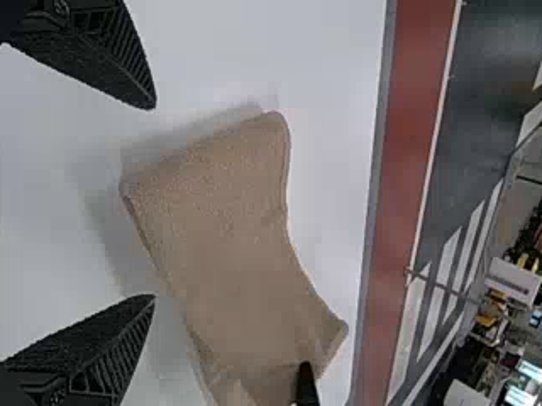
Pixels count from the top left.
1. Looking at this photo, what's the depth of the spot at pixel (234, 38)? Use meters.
0.334 m
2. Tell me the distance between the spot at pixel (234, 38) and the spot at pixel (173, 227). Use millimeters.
180 mm
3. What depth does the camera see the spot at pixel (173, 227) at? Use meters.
0.337 m
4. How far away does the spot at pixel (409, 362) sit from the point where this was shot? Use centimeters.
475.1 cm
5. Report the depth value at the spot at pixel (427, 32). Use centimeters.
226.3 cm
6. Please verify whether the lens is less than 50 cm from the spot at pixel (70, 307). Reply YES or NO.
YES
